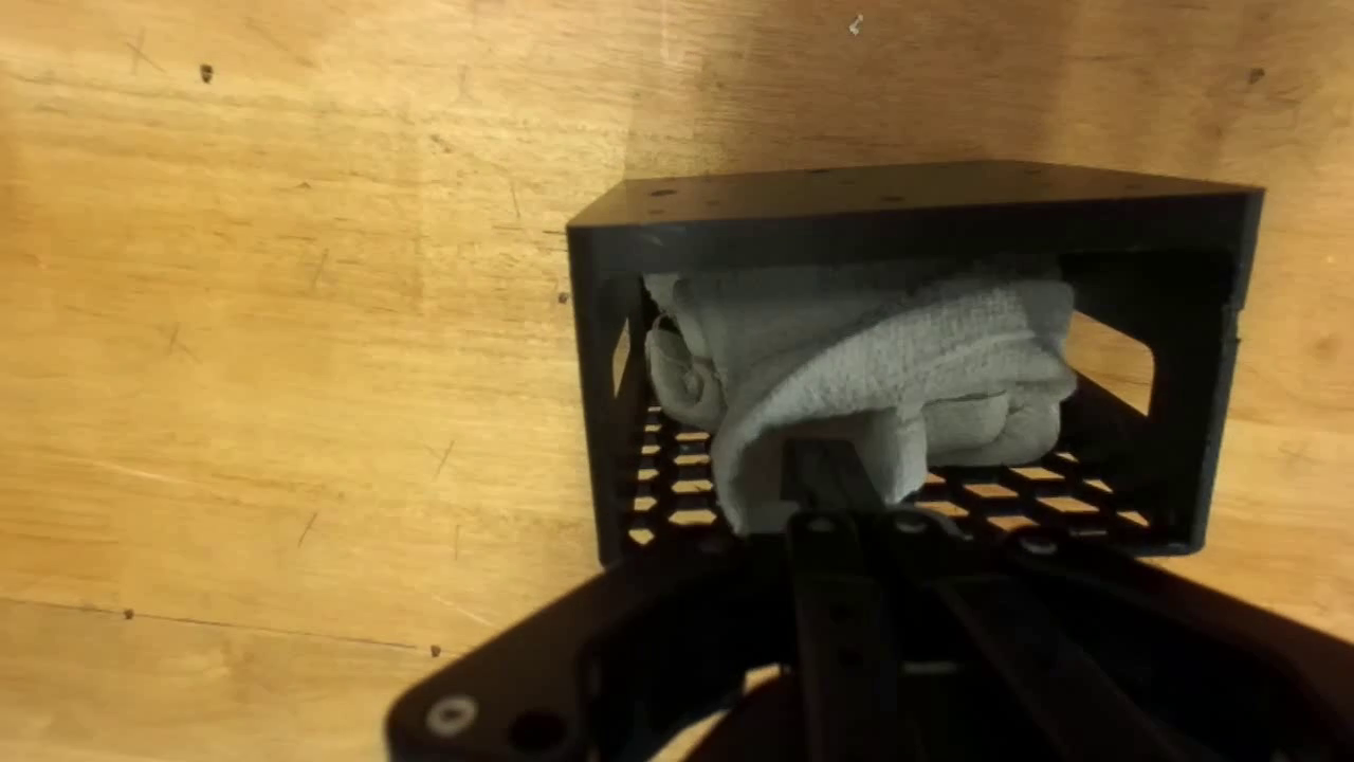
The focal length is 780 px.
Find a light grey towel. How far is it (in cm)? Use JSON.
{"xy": [839, 352], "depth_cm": 18.4}
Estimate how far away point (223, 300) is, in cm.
29.4
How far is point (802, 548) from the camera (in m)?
0.120
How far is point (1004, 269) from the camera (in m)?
0.189
